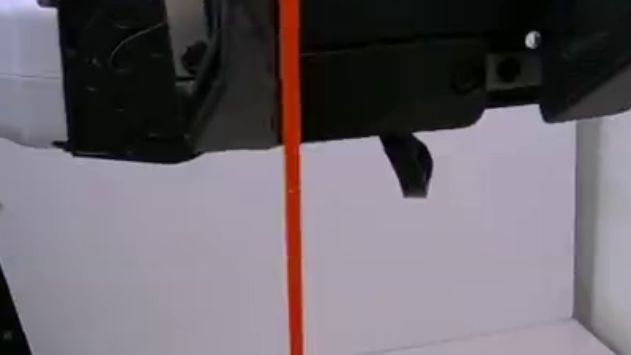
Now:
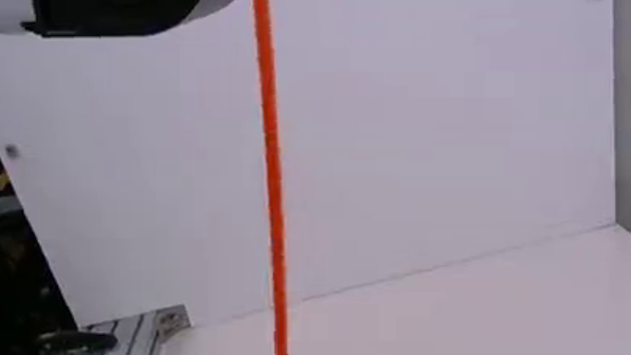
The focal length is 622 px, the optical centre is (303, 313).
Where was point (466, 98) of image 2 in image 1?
[439, 193]
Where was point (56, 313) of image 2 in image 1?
out of view
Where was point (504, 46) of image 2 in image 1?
[477, 149]
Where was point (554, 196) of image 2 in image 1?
[517, 289]
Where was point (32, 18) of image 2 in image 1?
[64, 139]
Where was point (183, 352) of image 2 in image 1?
out of view
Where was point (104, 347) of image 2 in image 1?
out of view
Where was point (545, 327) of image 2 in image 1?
out of view
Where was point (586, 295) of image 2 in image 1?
out of view
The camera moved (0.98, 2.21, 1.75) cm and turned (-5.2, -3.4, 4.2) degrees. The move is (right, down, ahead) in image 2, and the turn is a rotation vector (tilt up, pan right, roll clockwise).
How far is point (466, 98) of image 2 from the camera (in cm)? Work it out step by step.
Same point in image 1: (439, 193)
Lens distortion: small
With the camera's turn undone = (439, 193) rotated by (5.2, 3.4, -4.2) degrees = (470, 120)
Parallax in y = 120 − 98 = 22 px
Pixels from centre = 120 − 313 = -193 px
Depth = (focal length × move down − pixels from centre × move ahead) / parallax = (622 × 2.21 − (-193) × 1.75) / 22 = (1374.62 − (-337.75)) / 22 = 1712.37 / 22 = 77.8 cm
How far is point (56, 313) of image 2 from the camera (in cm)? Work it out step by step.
Same point in image 1: out of view, so can't triangulate
Depth by eye ≈ 181.8 cm
